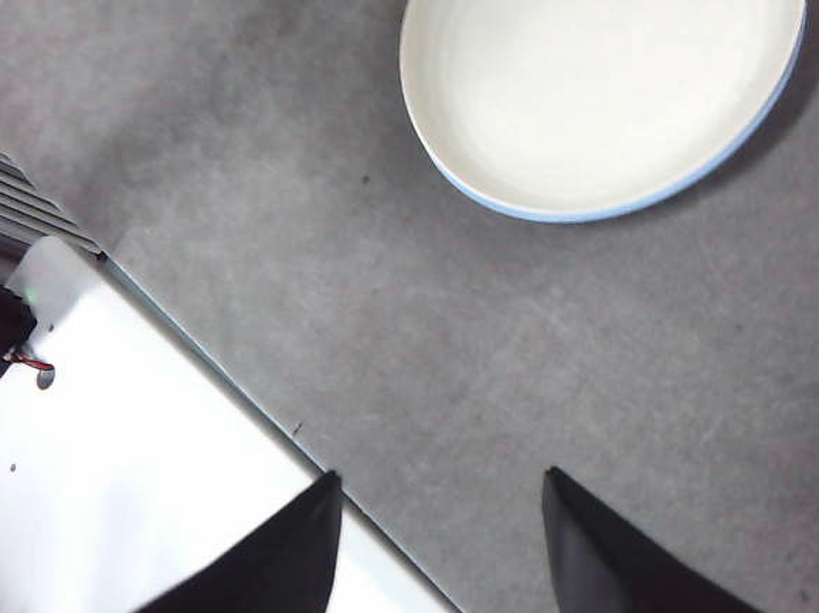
Operator: By how much should the gripper move forward to bring its tips level with the white plate located at (561, 109)? No need to be exact.
Robot: 264mm
Operator: If the gripper were to line up with the white plate located at (561, 109), would it shift left or right?
Robot: right
Operator: vertical gripper-frame offset to the white plate located at (561, 109)? No need to be exact.
Robot: 62mm up
